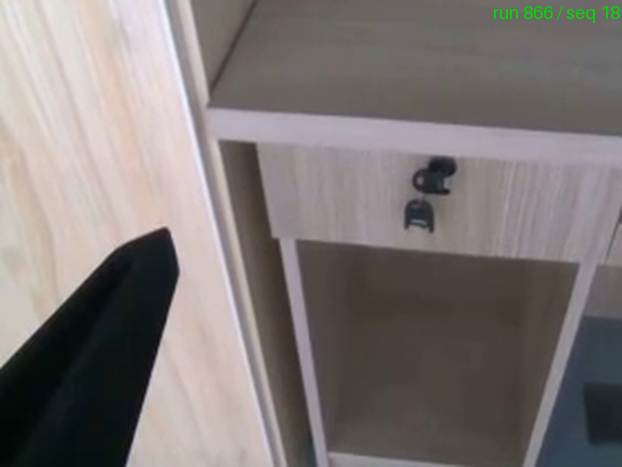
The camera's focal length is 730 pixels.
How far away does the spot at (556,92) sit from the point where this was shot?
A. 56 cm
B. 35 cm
A. 56 cm
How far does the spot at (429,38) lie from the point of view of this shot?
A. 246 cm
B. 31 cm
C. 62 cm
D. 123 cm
C. 62 cm
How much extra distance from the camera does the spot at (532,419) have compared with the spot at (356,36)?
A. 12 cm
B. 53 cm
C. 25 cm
C. 25 cm
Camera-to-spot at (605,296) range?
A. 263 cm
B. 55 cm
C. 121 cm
C. 121 cm
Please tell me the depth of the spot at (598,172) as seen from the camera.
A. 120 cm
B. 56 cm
B. 56 cm
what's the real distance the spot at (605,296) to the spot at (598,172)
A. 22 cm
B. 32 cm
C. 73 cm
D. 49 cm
C. 73 cm
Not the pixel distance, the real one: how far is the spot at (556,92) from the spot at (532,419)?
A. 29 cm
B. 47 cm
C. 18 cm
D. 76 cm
B. 47 cm
